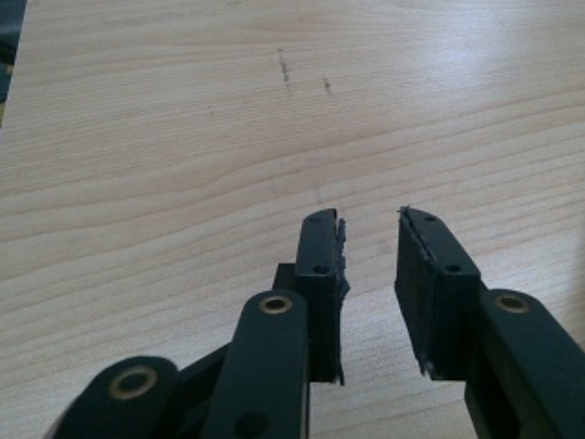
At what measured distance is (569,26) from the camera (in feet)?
0.750

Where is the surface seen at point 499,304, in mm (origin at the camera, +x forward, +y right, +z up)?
(69, 38, -16)

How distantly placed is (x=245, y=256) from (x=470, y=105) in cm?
14.0

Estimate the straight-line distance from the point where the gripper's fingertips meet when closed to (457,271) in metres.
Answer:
0.038

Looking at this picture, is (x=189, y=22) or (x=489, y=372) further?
(x=189, y=22)

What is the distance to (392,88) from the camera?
211 millimetres

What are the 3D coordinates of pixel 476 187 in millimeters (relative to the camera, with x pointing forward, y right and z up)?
(175, 84, 15)

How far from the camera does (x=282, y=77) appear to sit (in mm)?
222

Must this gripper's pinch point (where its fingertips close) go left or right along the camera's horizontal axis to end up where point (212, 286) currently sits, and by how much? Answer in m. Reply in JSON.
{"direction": "left", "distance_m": 0.051}

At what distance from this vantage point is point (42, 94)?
0.751ft

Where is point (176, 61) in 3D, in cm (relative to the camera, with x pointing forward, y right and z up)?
(23.6, -6.7, 9.2)

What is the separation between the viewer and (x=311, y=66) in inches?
8.86

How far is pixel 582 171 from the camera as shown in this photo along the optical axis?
0.573ft

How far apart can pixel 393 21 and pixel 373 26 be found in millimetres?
14

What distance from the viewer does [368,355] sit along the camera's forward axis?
142 mm

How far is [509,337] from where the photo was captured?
0.060m

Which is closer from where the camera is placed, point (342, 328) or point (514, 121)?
point (342, 328)

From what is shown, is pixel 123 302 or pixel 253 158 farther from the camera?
pixel 253 158

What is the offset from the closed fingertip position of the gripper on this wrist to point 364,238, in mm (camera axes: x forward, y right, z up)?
(56, 11, -6)

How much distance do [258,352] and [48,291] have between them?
140 mm

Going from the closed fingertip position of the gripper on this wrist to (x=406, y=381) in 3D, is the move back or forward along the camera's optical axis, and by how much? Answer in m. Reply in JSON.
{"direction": "forward", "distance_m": 0.026}

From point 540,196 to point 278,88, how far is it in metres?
0.142

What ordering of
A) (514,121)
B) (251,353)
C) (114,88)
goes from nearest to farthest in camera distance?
1. (251,353)
2. (514,121)
3. (114,88)

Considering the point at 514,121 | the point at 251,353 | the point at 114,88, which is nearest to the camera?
the point at 251,353

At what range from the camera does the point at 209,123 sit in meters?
0.208

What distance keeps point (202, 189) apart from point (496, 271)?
0.436ft

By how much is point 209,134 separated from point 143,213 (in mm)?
51
